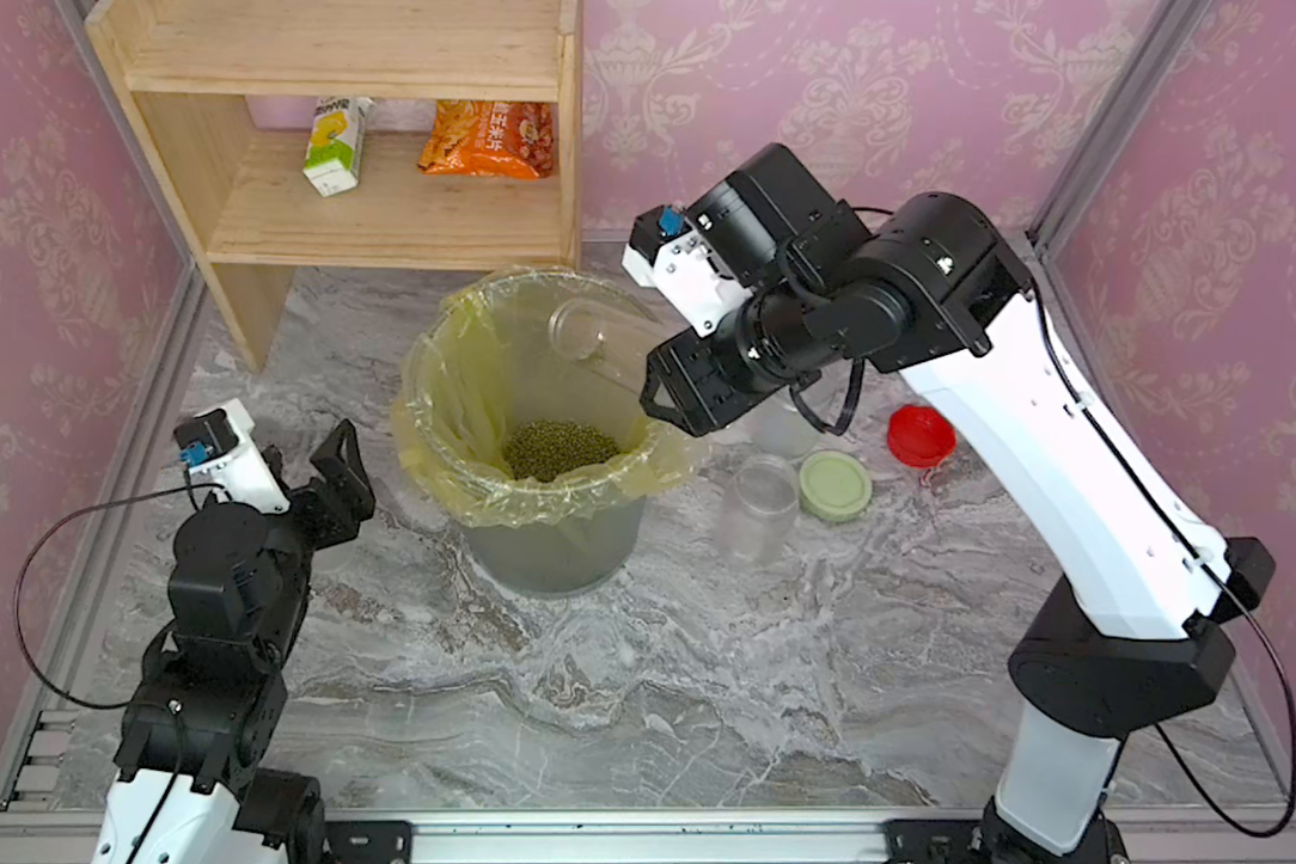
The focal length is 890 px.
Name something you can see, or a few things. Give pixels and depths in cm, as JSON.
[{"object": "green mung beans pile", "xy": [543, 451], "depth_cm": 97.5}, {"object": "green white juice carton", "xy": [334, 159], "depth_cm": 94.3}, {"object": "orange snack bag", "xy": [468, 138], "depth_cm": 97.0}, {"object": "wooden two-tier shelf", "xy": [181, 31], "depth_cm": 80.3}]
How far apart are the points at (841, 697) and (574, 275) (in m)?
0.475
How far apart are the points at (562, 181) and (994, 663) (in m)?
0.628
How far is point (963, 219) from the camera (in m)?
0.442
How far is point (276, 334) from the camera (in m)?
1.129
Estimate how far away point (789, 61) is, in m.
1.049
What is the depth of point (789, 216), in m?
0.476
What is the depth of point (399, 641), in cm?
88.1
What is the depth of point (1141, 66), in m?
1.022
